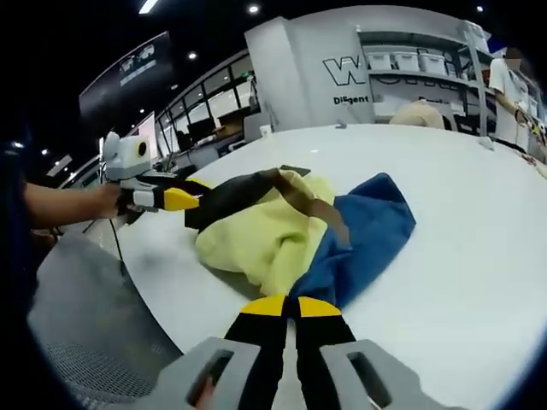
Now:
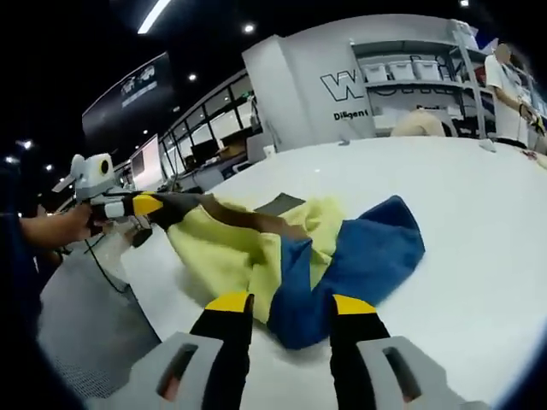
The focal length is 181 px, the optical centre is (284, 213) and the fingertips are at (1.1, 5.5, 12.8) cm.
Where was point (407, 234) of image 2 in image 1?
[396, 207]
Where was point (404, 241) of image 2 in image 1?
[394, 213]
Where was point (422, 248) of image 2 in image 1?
[412, 220]
